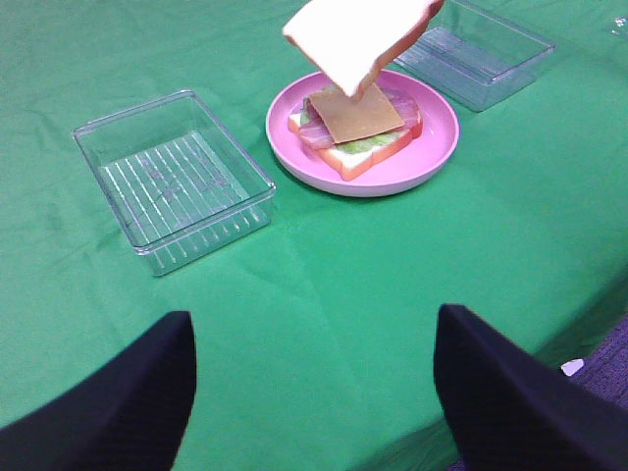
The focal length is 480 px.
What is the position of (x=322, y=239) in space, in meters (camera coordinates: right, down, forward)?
(0.010, 0.025, 0.462)

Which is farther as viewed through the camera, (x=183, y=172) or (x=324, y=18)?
(x=183, y=172)

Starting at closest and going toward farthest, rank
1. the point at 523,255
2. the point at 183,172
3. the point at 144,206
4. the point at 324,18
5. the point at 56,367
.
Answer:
the point at 56,367
the point at 324,18
the point at 523,255
the point at 144,206
the point at 183,172

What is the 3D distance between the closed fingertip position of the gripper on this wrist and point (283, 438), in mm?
257

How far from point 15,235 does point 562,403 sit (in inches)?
20.06

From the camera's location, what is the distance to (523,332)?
0.400m

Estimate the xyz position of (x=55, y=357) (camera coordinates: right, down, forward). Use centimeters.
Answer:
(-20.2, 11.3, 38.6)

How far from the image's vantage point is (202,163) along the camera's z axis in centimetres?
53.4

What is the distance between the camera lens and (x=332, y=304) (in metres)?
0.415

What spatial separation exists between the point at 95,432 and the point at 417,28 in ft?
1.334

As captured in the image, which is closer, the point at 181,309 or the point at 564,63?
the point at 181,309

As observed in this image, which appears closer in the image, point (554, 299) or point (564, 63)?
point (554, 299)

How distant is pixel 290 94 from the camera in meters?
0.576

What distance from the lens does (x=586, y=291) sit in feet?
1.396

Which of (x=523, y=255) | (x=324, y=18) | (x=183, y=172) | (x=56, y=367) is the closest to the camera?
(x=56, y=367)

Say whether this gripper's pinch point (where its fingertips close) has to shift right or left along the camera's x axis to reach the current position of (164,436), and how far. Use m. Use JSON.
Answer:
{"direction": "left", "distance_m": 0.029}

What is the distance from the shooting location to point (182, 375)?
0.355 ft

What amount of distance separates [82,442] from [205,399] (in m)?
0.318

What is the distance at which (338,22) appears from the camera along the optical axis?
1.357 ft

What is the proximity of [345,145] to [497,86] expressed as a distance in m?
0.208

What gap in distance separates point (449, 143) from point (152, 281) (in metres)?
0.330

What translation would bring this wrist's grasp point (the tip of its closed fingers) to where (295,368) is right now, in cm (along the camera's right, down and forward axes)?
(-1.2, 8.8, 25.7)

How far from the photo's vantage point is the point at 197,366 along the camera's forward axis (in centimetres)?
37.9

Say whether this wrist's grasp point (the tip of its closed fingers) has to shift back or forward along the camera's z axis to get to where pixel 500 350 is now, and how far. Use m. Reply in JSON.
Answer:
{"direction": "back", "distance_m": 0.027}

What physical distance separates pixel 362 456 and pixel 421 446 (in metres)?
0.051

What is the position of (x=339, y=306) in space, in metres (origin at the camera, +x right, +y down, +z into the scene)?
(0.023, 0.079, 0.413)

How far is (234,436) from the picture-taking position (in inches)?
13.59
